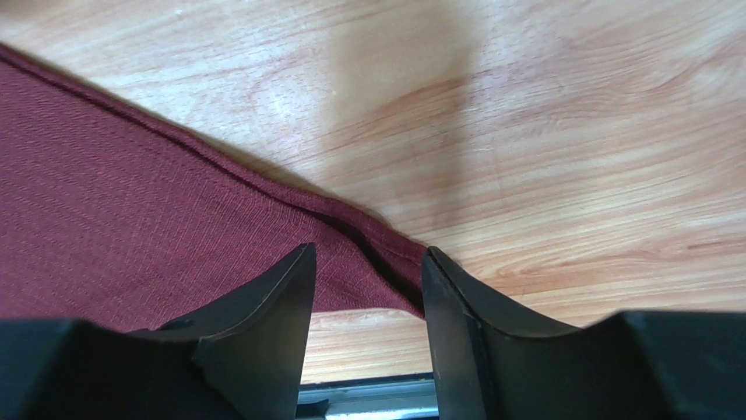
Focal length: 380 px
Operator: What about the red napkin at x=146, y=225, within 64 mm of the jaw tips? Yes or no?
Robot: no
